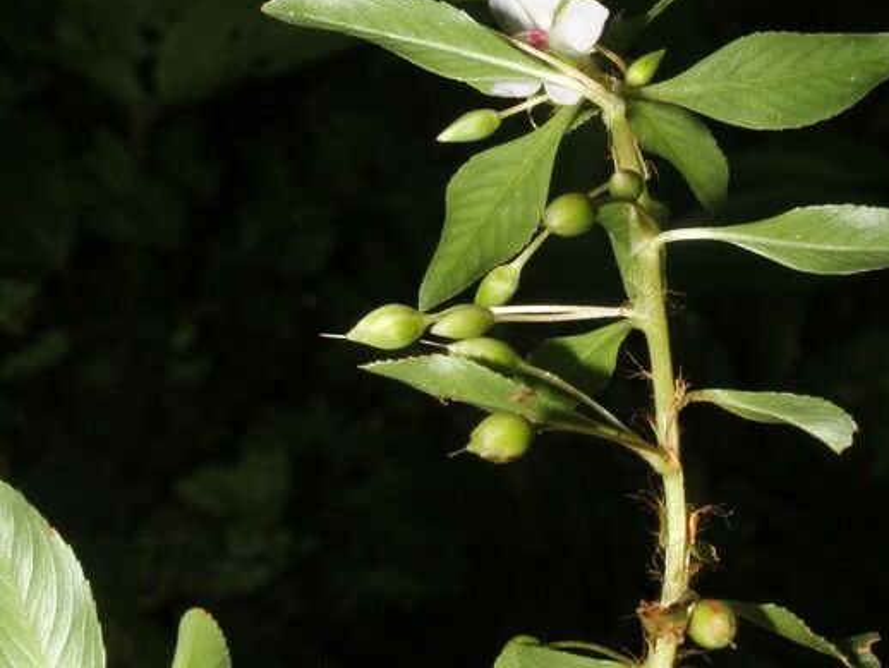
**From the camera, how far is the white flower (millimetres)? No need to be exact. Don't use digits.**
three hundred thirty-six millimetres

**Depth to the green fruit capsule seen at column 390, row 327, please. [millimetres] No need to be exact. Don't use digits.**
three hundred sixteen millimetres

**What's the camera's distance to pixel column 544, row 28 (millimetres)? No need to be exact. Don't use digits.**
three hundred thirty-five millimetres

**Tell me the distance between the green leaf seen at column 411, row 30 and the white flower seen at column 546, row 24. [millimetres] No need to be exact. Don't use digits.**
twenty-four millimetres

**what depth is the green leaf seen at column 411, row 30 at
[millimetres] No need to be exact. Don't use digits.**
three hundred twenty millimetres

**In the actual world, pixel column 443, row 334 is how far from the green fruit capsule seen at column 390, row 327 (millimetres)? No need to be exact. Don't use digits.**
seven millimetres

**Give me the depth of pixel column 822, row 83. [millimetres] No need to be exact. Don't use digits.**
three hundred twenty-five millimetres

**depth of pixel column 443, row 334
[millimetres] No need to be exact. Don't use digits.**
three hundred fifteen millimetres

